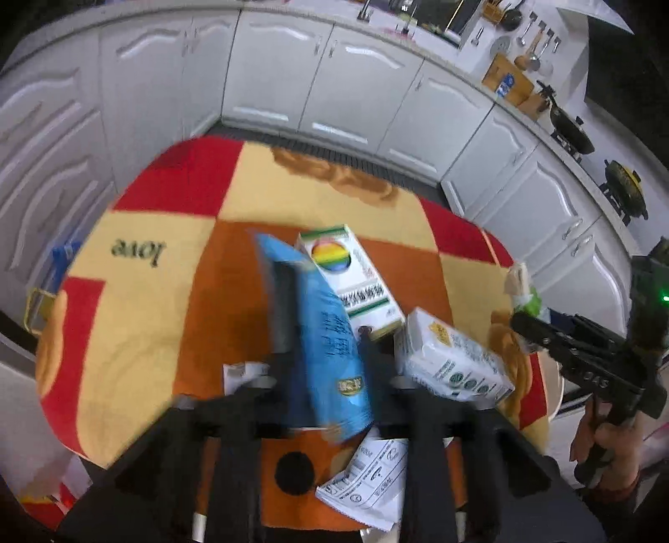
How far is the surface at <203, 310> from me, looking through this camera? Round it.
Answer: Close to 18 cm.
Is the surface at <133, 126> more in the foreground than the surface at <206, 349>? Answer yes or no.
Answer: no
Camera distance of the surface at <201, 119>? Round it.
Answer: 94 cm from the camera.
please estimate depth for the surface at <458, 191>
Round it.
Answer: Depth: 128 cm.
